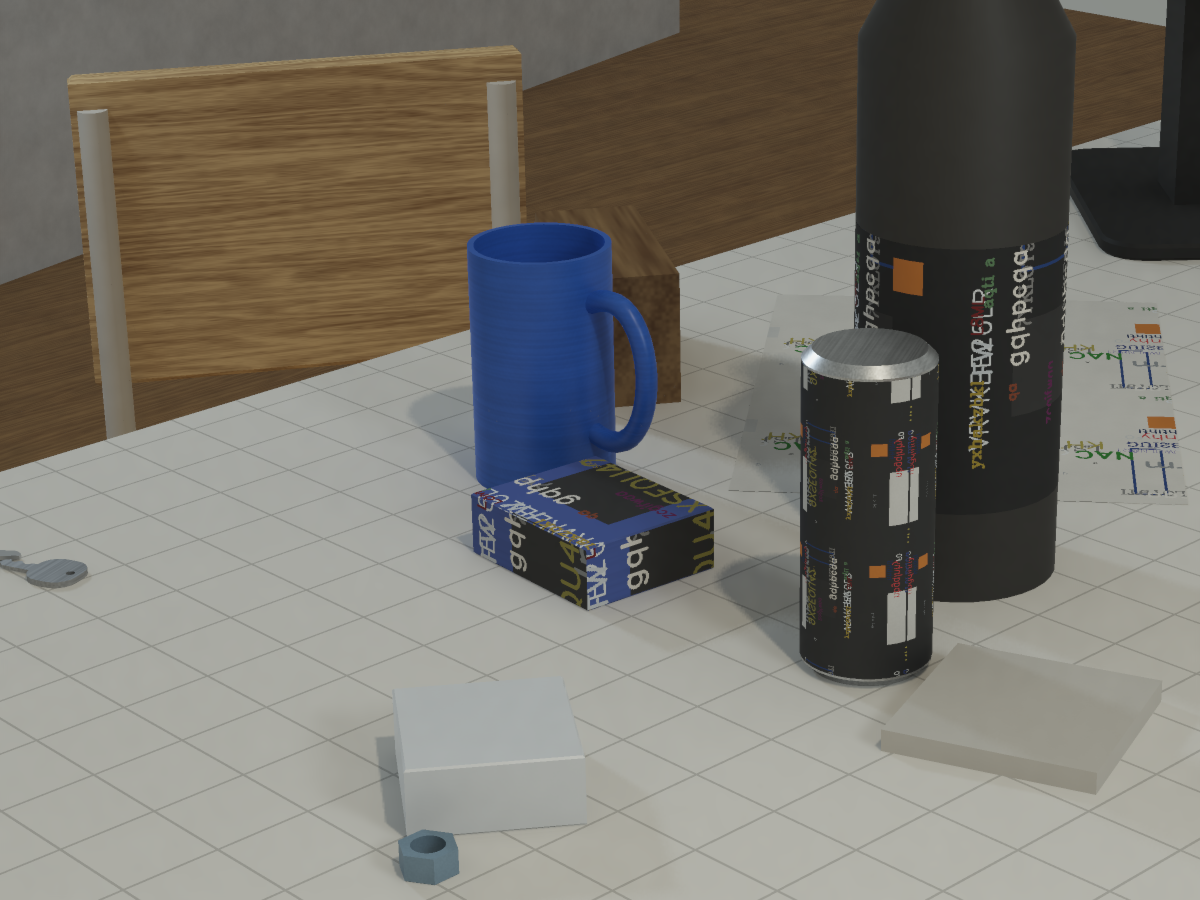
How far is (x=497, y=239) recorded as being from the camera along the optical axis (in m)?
1.292

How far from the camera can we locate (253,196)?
258.4cm

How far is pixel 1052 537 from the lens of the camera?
1.178 metres

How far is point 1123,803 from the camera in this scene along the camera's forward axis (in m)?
0.995

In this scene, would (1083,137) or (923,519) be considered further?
(1083,137)

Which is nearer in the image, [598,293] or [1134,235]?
[598,293]

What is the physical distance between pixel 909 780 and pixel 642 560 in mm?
199

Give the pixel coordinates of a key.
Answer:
[49, 572]

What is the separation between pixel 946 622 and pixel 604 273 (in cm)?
23.8

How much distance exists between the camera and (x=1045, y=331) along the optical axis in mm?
1132

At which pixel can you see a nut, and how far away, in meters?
[428, 857], 0.949 meters

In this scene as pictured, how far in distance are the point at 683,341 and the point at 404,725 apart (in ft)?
1.706

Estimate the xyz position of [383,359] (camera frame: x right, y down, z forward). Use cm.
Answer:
(-11.5, -4.8, 146.9)

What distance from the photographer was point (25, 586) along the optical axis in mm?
1198

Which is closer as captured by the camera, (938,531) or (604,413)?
(938,531)

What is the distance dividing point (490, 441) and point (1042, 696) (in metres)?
0.329

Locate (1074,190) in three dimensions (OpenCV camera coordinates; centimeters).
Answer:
(29.5, -16.1, 171.3)

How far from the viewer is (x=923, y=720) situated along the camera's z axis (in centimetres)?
104.0

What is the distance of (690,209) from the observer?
5112 mm
